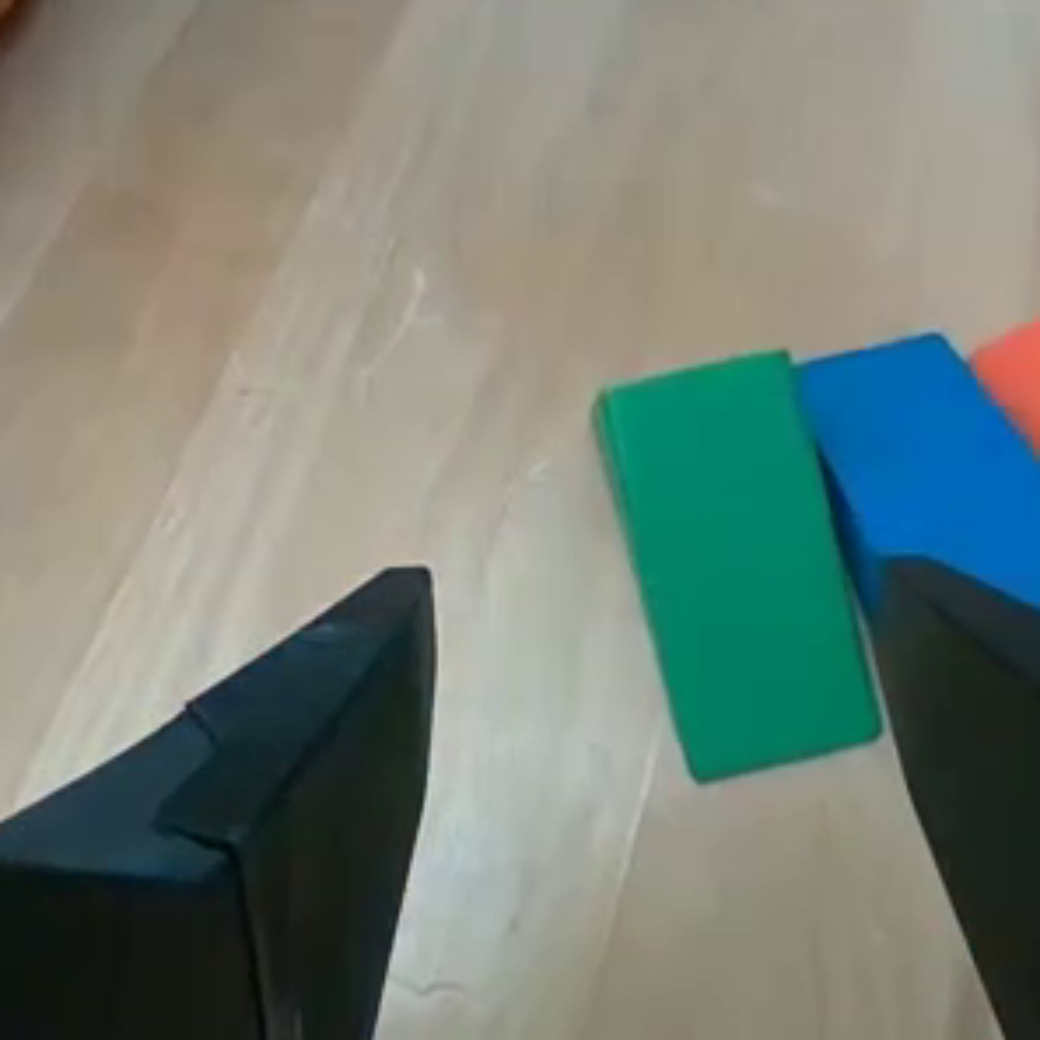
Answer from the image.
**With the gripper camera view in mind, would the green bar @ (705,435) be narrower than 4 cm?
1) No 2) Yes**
2)

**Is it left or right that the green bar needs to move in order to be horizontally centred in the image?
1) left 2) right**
1)

